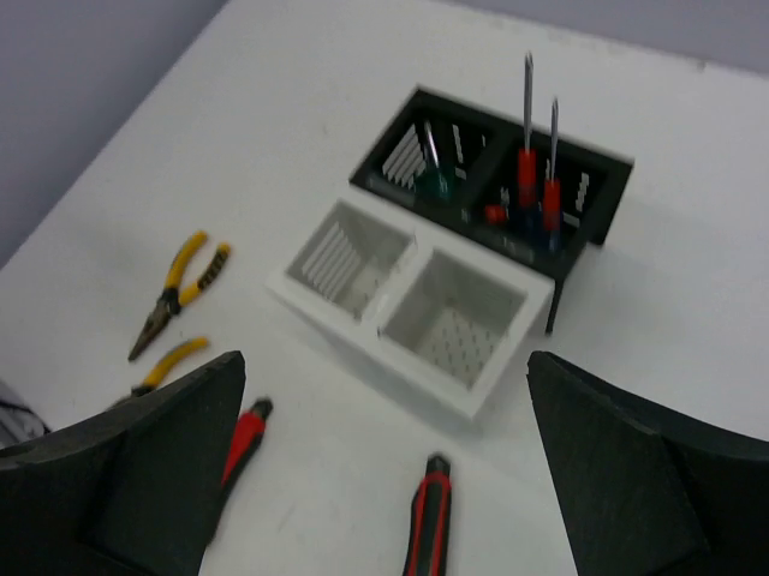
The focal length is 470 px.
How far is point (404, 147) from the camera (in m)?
0.404
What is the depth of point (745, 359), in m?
0.383
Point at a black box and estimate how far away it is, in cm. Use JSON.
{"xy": [476, 141], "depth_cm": 38.5}
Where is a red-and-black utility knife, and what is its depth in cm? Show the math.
Pixel: (430, 504)
Endpoints: (411, 513), (449, 517)
Span in the image = √((449 − 411)² + (517 − 513)²) = 38 px
Real span ≈ 3.1 cm
Distance from the camera = focal length × real span ÷ span in the image = 470 × 3.1 ÷ 38 = 38.3 cm
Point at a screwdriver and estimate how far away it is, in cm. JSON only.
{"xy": [550, 203], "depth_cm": 36.0}
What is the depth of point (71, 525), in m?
0.068
